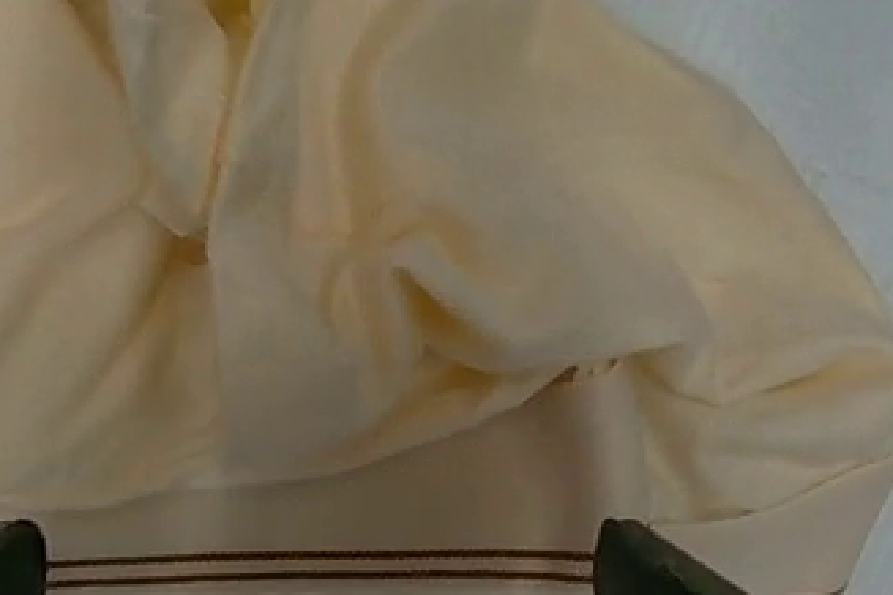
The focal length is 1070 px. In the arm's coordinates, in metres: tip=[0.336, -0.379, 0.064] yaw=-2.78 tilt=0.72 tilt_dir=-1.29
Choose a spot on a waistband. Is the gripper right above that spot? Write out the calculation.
Waistband: pixel (312, 579)
Where the gripper would land: (317, 479)
Error right in the image ≈ -0.001 m
Error up in the image ≈ -0.020 m
Image right, in the arm's axes = (cos(yaw), sin(yaw)) = (cos(-2.78), sin(-2.78)) = (-0.935, -0.354)
Image up, in the arm's axes = (-sin(yaw), cos(yaw)) = (0.354, -0.935)
Move = error right × image right + error up × image up = -0.001 × (-0.935, -0.354) + (-0.020) × (0.354, -0.935) = (-0.006, 0.019) m
Goal = tip + move = (0.336, -0.379) + (-0.006, 0.019) = (0.330, -0.360) m
Length of the move = √((-0.006)² + 0.019²) = 0.01992 m
Lined up (within 0.02 m)? 0.01992 < 0.02, so yes
